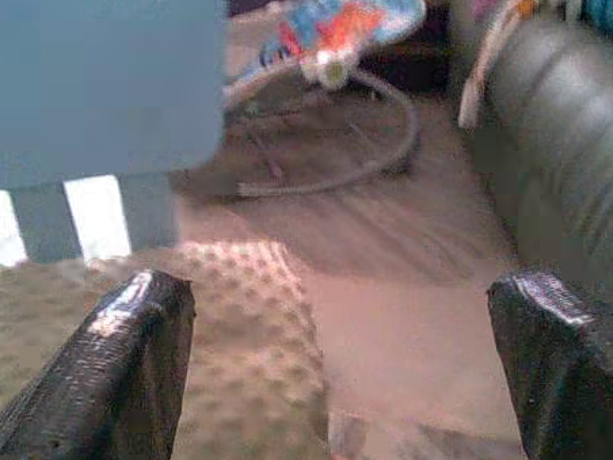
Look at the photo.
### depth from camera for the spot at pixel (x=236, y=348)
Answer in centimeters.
approx. 37.6 cm

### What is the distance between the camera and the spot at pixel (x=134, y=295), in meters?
approx. 0.085 m

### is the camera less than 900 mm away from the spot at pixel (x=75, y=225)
yes

